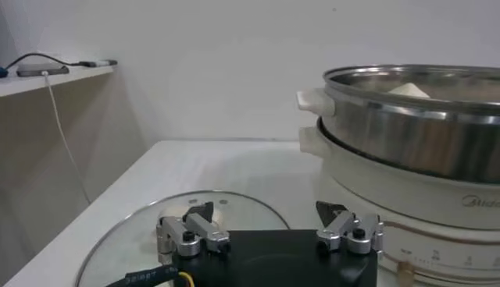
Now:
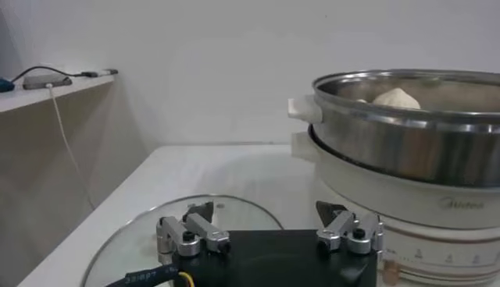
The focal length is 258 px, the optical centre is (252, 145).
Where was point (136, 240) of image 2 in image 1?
[134, 236]
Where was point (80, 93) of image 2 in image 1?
[78, 83]
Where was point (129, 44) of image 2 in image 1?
[129, 34]
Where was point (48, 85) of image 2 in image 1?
[43, 73]
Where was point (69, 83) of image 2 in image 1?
[66, 71]
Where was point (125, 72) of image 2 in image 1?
[124, 63]
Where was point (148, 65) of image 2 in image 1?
[149, 56]
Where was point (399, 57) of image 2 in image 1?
[407, 53]
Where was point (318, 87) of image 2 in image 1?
[330, 78]
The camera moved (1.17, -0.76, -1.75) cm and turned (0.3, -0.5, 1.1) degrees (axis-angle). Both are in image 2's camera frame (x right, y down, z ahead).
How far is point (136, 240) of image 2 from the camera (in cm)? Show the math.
In image 1: (134, 236)
Lens distortion: small
Without the rotation = (134, 236) rotated by (-0.3, 0.5, -1.1) degrees = (138, 239)
Shift in x = 138 - 136 = 2 px, too small to triangulate
Estimated depth ≈ 39.4 cm
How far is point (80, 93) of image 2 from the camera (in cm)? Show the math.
In image 1: (78, 83)
Lens distortion: small
Without the rotation = (78, 83) rotated by (-0.3, 0.5, -1.1) degrees = (80, 88)
Shift in y = 88 - 93 = -5 px, too small to triangulate
Estimated depth ≈ 71.3 cm
